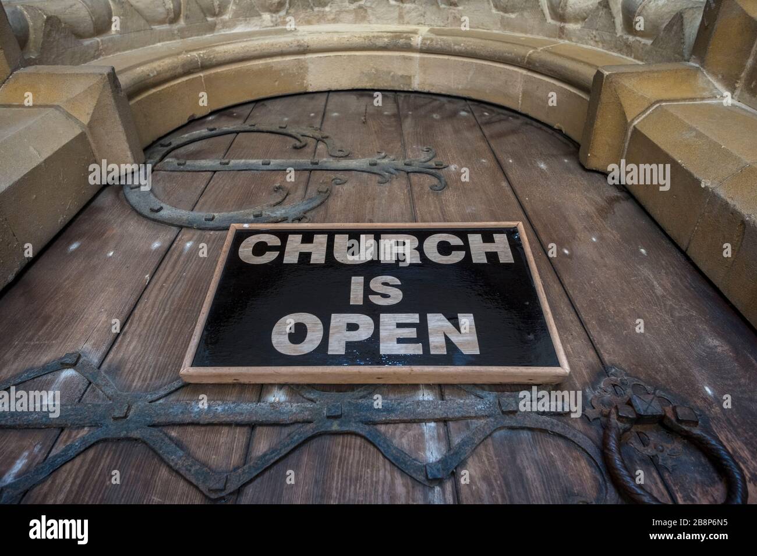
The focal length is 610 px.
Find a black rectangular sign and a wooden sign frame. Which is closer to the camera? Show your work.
Black rectangular sign: at (375, 307), depth ≈ 95.3 cm
Wooden sign frame: at (374, 370), depth ≈ 86.4 cm
Comparison: 86.4 < 95.3
Closer: wooden sign frame
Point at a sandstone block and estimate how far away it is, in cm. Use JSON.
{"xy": [631, 102], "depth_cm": 128.3}
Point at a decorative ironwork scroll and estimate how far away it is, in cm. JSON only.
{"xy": [280, 191], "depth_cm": 133.4}
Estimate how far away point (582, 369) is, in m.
0.924
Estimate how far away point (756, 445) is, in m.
0.816
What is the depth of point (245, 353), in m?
0.890
